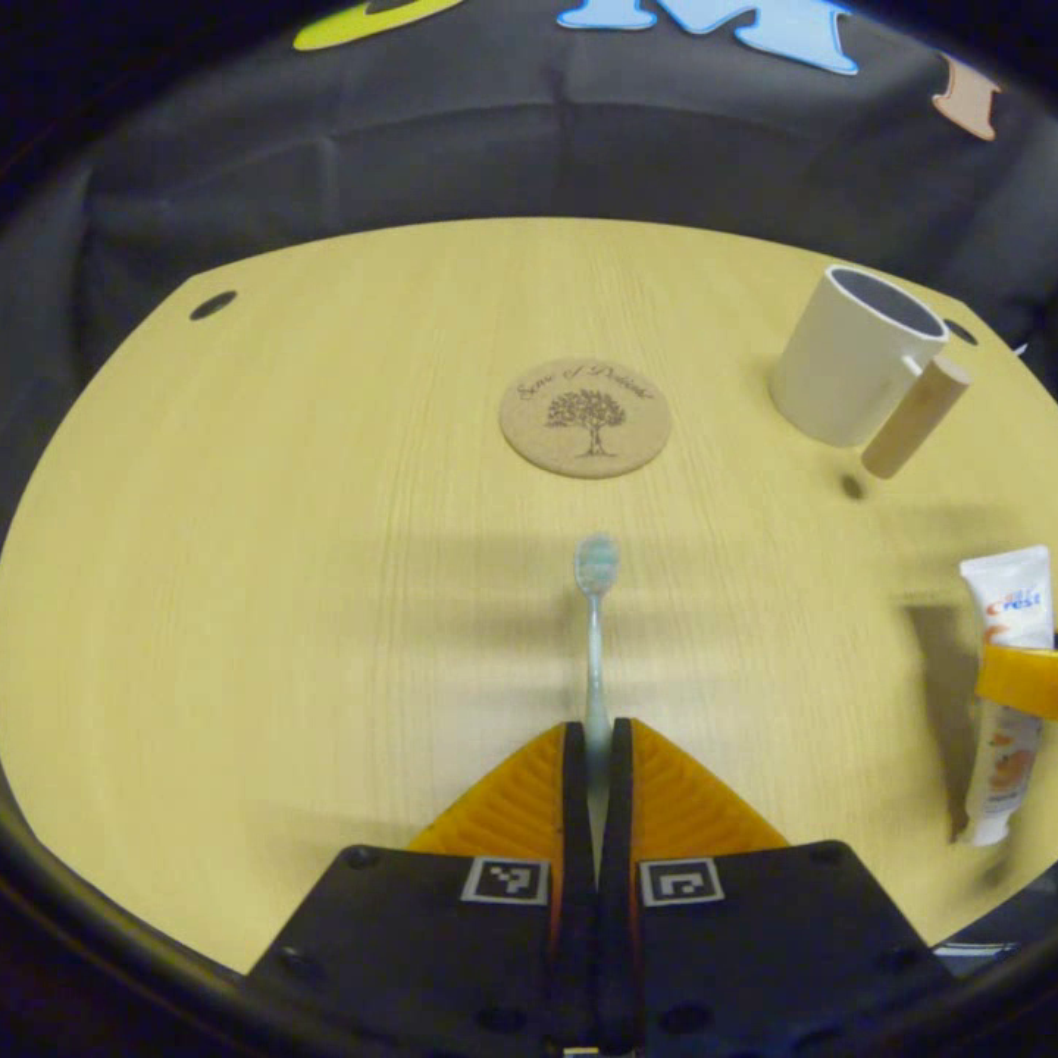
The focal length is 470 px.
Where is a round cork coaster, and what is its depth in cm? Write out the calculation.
Location: (581, 409)
Endpoints: (500, 418), (670, 418)
Apparent size = 670 - 500 = 170 px
Actual size: about 9.3 cm
Distance = focal length * actual size / apparent size = 470 * 9.3 / 170 = 25.7 cm
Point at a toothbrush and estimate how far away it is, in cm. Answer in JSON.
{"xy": [594, 563], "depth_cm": 17.6}
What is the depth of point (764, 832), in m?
0.08
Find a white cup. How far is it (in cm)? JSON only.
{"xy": [869, 340], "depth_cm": 18.7}
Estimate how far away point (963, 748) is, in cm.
17.0
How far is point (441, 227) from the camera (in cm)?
39.0
